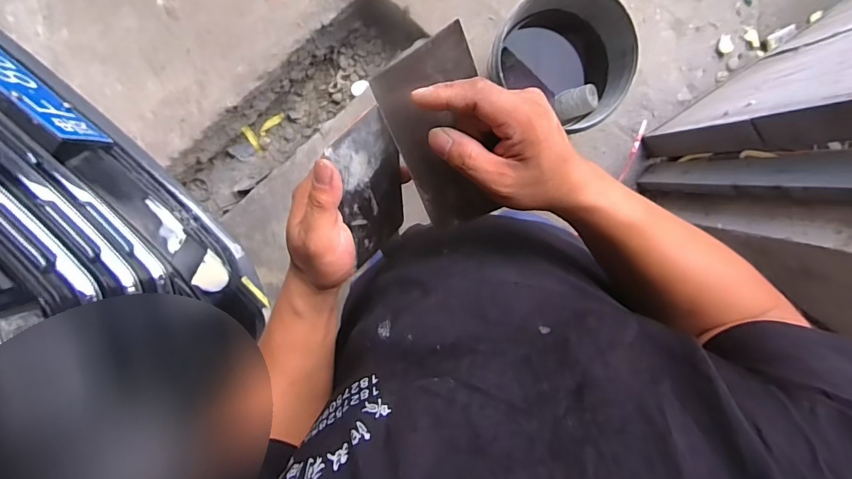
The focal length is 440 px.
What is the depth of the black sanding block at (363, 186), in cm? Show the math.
Edge pixels: (377, 106), (357, 268)
True size: about 13.1 cm
Apparent size = sqrt((377 - 357)^2 + (268 - 106)^2) = 163 px
Depth = focal length * true size / apparent size = 440 * 13.1 / 163 = 35.4 cm
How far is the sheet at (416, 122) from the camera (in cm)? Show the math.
Edge pixels: (414, 48), (481, 216)
True size: about 13.4 cm
Apparent size = sqrt((481 - 414)^2 + (216 - 48)^2) = 181 px
Depth = focal length * true size / apparent size = 440 * 13.4 / 181 = 32.6 cm
